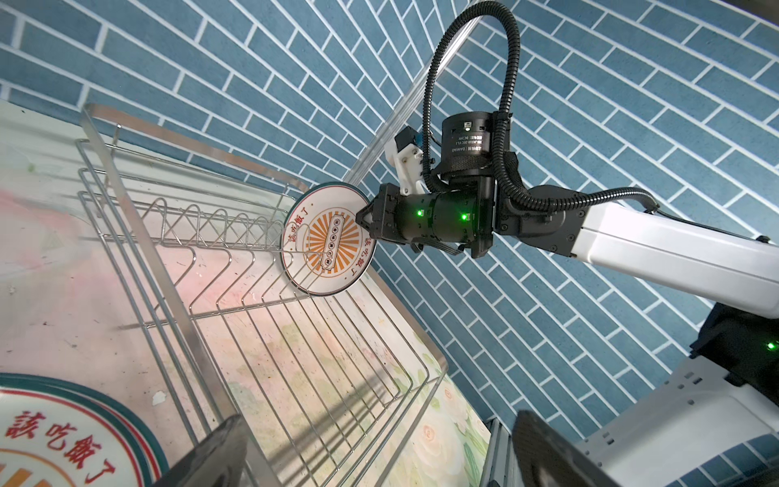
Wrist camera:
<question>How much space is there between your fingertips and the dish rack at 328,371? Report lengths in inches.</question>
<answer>12.7 in</answer>
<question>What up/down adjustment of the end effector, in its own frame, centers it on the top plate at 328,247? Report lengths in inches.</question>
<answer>down: 3.6 in</answer>
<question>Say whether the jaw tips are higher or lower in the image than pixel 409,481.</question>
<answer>higher</answer>
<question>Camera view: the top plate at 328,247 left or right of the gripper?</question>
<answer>left</answer>
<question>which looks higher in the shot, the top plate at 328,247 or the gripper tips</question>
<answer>the top plate at 328,247</answer>
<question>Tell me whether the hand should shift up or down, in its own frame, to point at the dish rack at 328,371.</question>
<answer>down</answer>
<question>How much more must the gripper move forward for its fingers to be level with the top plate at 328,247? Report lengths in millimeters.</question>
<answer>358 mm</answer>
